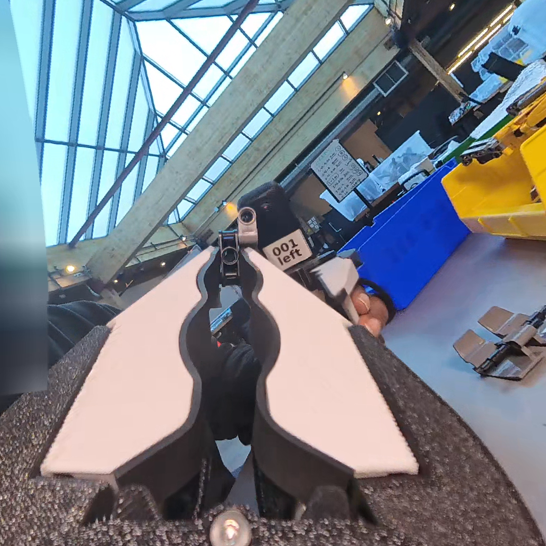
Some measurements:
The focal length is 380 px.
Ranking point <195, 496> and point <112, 396> by distance from the camera, which comes out farther?

I'd go with point <195, 496>.

Ranking point <119, 427> and point <372, 196> by distance from the camera, which comes out farther?

I'd go with point <372, 196>.

Report the point-to-point distance between point <72, 391> and point <40, 425>. Report lengths in mm.

The distance is about 9 mm.

Please tell me the depth of point <40, 425> as seen from the camera. Report lengths in mm.

Its depth is about 65 mm.

Tell me the distance from the viewpoint to point <72, 391>. Report lengths in mm.

72 mm from the camera.

